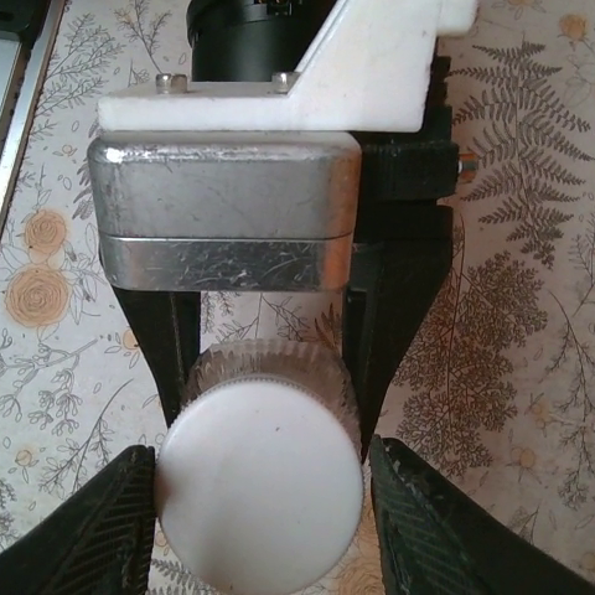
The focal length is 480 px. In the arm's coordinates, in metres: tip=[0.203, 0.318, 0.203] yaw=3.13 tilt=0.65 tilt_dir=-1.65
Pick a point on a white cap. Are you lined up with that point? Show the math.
White cap: pixel (260, 482)
Where the gripper would land, going straight down: (263, 463)
Error right in the image: about -0.001 m
Error up in the image: about -0.003 m
Image right, in the arm's axes = (cos(yaw), sin(yaw)) = (cos(3.13), sin(3.13)) = (-1.000, 0.012)
Image up, in the arm's axes = (-sin(yaw), cos(yaw)) = (-0.012, -1.000)
Move = error right * image right + error up * image up = -0.001 * (-1.000, 0.012) + (-0.003) * (-0.012, -1.000) = (0.001, 0.003) m
New position = tip + move = (0.203, 0.318) + (0.001, 0.003) = (0.204, 0.321) m
Length of the move = sqrt(0.001^2 + 0.003^2) = 0.003 m
Lined up (within 0.02 m)? 0.003 < 0.02, so yes
